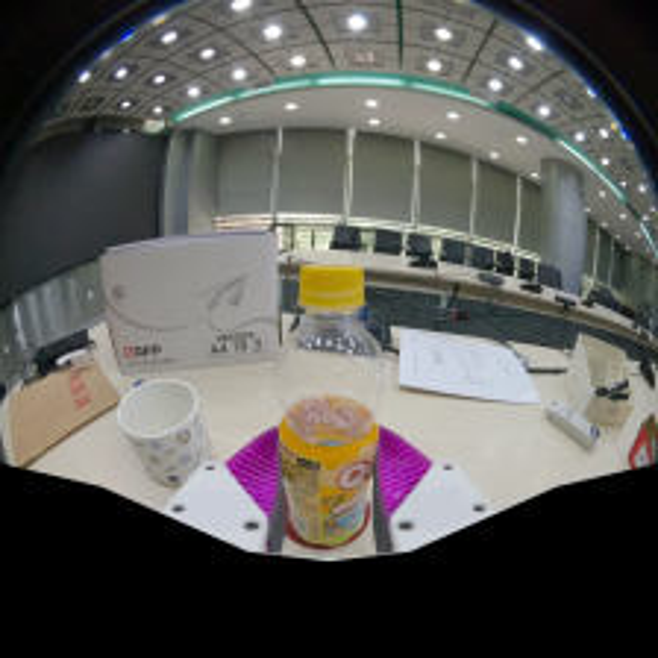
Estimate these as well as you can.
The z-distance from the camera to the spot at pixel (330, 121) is 3597 millimetres.
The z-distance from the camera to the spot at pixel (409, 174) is 4313 millimetres.
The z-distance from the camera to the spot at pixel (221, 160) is 4158 millimetres.
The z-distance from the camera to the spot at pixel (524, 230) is 4493 millimetres.
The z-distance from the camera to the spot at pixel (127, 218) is 2706 millimetres.
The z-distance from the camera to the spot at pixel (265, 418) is 316 millimetres.
